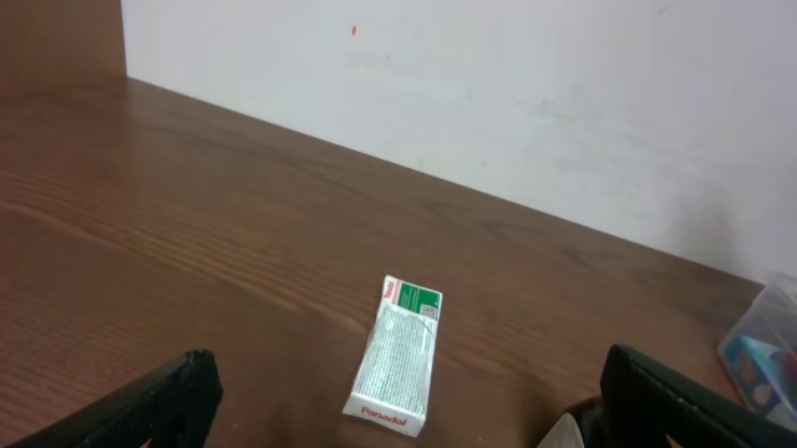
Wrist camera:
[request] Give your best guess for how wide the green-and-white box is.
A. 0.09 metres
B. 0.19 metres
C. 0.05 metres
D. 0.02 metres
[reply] C.
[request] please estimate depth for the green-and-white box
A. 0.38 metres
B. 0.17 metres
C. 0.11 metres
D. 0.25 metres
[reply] D.
